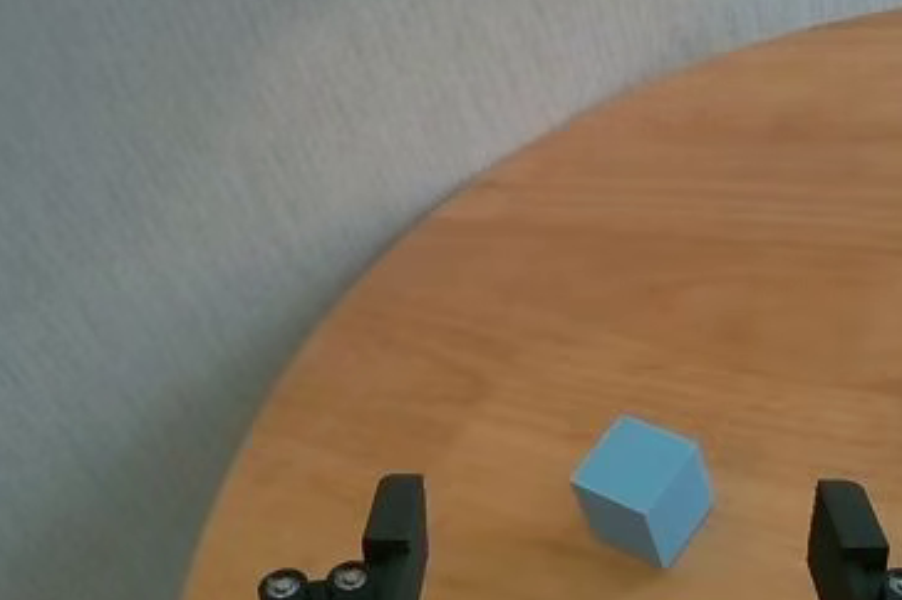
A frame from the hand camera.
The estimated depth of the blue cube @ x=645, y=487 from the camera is 295 millimeters.
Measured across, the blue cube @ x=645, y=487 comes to 41 millimeters.
